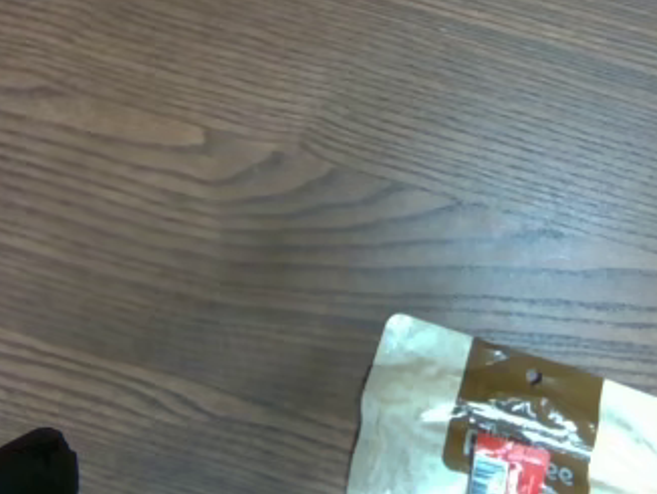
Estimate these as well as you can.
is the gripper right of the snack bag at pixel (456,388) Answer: No
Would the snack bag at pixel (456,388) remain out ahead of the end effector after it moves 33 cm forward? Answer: No
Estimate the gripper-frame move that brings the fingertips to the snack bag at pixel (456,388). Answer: Right by 1.9 cm / down by 13.1 cm / forward by 18.1 cm
